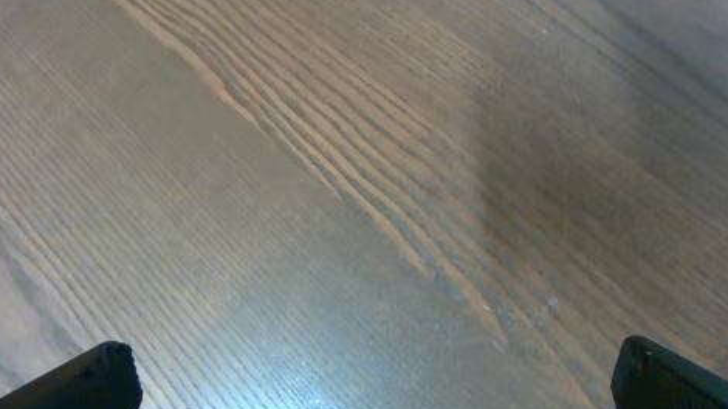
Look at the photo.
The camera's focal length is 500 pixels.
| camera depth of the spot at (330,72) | 357mm |
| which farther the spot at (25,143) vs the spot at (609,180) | the spot at (25,143) |
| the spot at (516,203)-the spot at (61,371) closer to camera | the spot at (61,371) |
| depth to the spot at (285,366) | 315mm |
